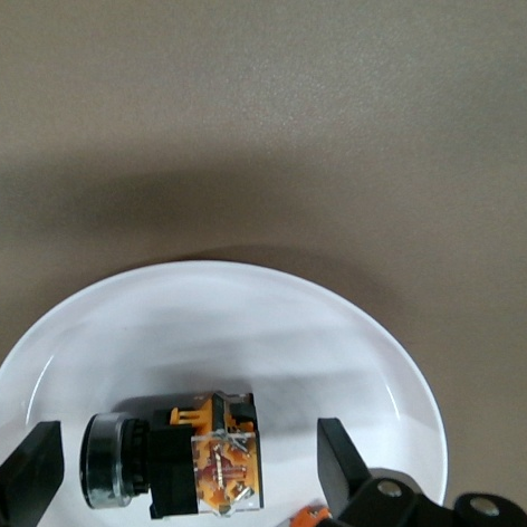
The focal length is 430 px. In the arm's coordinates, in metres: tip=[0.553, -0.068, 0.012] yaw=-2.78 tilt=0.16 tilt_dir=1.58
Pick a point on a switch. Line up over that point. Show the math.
Switch: pixel (176, 463)
Spot straight below the gripper: (189, 425)
Error right in the image ≈ -0.004 m
Error up in the image ≈ -0.010 m
Image right, in the arm's axes = (cos(yaw), sin(yaw)) = (cos(-2.78), sin(-2.78)) = (-0.935, -0.354)
Image up, in the arm's axes = (-sin(yaw), cos(yaw)) = (0.354, -0.935)
Move = error right × image right + error up × image up = -0.004 × (-0.935, -0.354) + (-0.010) × (0.354, -0.935) = (0.000, 0.011) m
New position = tip + move = (0.553, -0.068) + (0.000, 0.011) = (0.553, -0.057) m
Distance to move = √(0.000² + 0.011²) = 0.011 m
Lined up before moving (within 0.02 m)? 0.011 < 0.02, so yes
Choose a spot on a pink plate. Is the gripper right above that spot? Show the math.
Pink plate: pixel (193, 323)
Spot straight below the gripper: (189, 425)
Error right in the image ≈ 0.001 m
Error up in the image ≈ 0.035 m
Image right, in the arm's axes = (cos(yaw), sin(yaw)) = (cos(-2.78), sin(-2.78)) = (-0.935, -0.354)
Image up, in the arm's axes = (-sin(yaw), cos(yaw)) = (0.354, -0.935)
Move = error right × image right + error up × image up = 0.001 × (-0.935, -0.354) + 0.035 × (0.354, -0.935) = (0.011, -0.033) m
New position = tip + move = (0.553, -0.068) + (0.011, -0.033) = (0.564, -0.101) m
Distance to move = √(0.011² + (-0.033)²) = 0.035 m
Lined up (within 0.02 m)? 0.035 ≥ 0.02, so no
